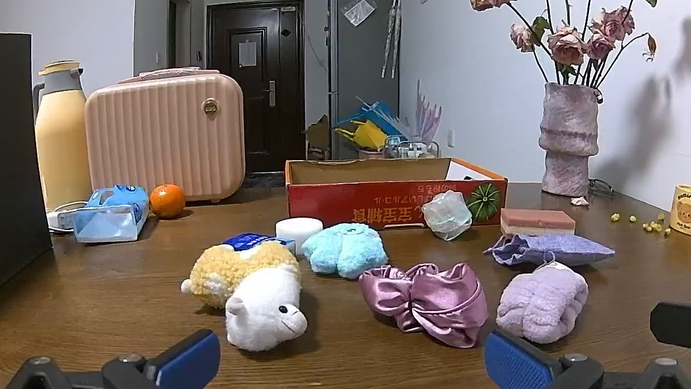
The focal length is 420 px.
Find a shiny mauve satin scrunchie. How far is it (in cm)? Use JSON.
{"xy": [444, 305], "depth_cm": 30.9}
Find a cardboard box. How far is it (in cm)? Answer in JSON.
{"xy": [382, 193], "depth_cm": 57.8}
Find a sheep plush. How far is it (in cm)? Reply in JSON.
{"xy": [255, 282], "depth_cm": 32.5}
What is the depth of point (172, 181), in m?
0.715
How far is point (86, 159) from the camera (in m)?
0.707
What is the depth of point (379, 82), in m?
3.228
